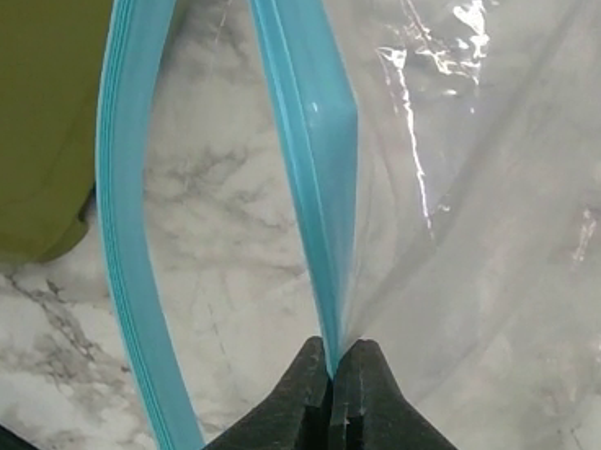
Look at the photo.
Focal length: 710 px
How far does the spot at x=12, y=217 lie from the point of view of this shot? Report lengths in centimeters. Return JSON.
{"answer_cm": 43.2}

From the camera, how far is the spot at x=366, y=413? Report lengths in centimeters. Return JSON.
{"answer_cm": 9.9}

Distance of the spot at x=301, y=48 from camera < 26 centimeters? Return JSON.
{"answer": true}

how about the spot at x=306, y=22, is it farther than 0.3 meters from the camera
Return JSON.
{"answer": false}

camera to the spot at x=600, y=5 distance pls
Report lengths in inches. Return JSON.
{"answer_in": 14.8}

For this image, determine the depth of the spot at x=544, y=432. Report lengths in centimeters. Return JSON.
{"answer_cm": 32.6}

